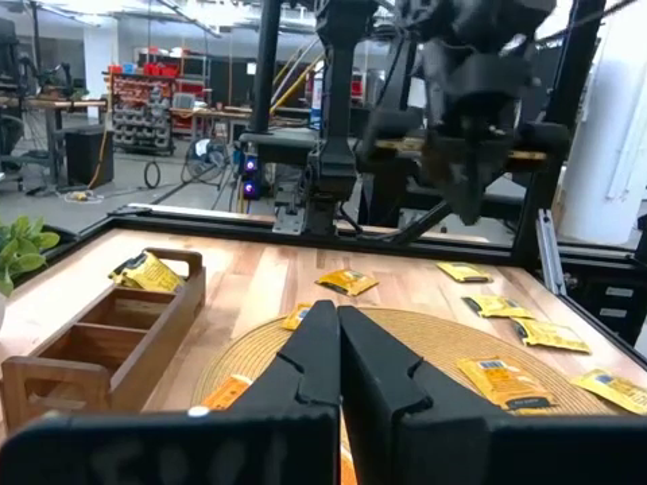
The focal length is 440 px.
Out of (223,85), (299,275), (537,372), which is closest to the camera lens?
(537,372)

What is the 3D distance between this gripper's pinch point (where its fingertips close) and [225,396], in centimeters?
28.5

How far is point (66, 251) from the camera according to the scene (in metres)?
0.649

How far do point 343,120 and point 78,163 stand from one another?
146.13 inches

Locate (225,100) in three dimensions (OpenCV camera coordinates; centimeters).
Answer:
(-98.5, -142.8, 434.6)

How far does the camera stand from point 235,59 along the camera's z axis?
4239 mm

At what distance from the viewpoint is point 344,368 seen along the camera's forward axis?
0.086 meters

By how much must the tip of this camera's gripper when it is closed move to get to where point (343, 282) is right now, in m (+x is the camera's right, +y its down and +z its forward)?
(0.024, 0.040, 0.554)

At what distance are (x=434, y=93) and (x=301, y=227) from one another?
0.463 metres

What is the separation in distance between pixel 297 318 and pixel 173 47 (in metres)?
4.518

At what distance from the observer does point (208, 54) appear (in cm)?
423.5

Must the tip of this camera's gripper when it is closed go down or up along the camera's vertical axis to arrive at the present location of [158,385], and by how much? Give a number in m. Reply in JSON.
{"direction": "down", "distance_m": 0.116}

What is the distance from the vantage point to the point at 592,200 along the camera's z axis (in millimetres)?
3264

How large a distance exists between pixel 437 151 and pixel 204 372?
30.6cm

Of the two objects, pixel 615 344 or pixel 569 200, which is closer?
pixel 615 344

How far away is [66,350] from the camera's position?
37.0 centimetres

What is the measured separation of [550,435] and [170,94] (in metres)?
4.770

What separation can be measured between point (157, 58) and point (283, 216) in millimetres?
4132

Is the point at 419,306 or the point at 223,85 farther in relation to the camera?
the point at 223,85

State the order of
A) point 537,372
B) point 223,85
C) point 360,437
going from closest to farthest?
point 360,437 → point 537,372 → point 223,85

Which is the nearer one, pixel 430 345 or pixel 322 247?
pixel 430 345

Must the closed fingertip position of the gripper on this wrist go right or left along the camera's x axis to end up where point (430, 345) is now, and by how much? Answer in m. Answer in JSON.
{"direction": "right", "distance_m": 0.119}

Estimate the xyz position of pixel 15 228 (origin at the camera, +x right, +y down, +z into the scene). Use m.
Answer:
(-0.298, -0.014, 0.405)

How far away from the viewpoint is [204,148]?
4321 millimetres

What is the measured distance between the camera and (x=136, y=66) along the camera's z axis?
4.254 metres

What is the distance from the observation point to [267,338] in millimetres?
494

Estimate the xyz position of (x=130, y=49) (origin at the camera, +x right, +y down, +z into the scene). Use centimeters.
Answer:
(-196.8, -196.7, 433.1)
